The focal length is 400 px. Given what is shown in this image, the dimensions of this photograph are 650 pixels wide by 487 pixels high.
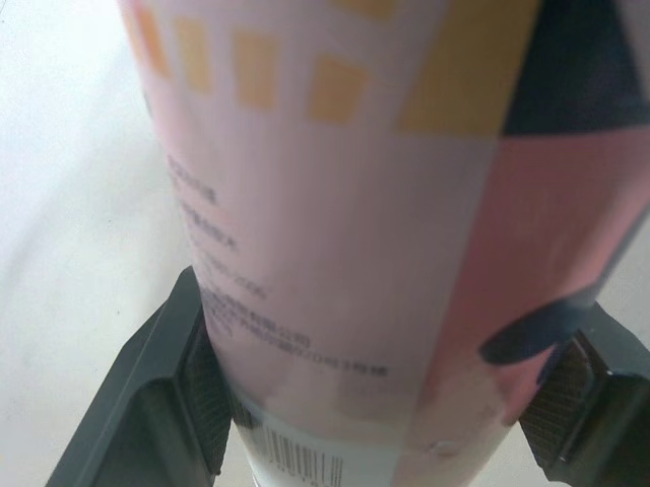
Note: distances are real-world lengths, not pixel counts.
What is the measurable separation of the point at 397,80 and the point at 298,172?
0.048 ft

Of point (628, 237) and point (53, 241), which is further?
point (53, 241)

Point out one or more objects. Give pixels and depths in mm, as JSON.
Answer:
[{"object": "tube", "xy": [344, 233], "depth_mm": 47}]

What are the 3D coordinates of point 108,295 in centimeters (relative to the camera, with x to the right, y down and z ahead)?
(-9.2, 2.4, 16.7)

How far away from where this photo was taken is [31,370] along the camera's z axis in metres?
0.17

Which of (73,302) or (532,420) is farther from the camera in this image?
(73,302)

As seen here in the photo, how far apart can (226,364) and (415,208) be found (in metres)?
0.04

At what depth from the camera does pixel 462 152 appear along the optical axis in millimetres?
42

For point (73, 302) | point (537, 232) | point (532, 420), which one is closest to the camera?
point (537, 232)

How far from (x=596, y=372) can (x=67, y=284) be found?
0.628ft

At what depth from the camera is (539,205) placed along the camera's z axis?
4.5 centimetres

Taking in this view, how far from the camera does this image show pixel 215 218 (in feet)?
0.18

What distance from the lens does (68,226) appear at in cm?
18.0

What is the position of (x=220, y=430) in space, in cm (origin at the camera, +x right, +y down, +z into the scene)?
(-1.8, 3.3, 6.8)

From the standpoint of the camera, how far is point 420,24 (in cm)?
3.6

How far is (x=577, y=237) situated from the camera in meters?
0.05

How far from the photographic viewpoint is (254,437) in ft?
0.22
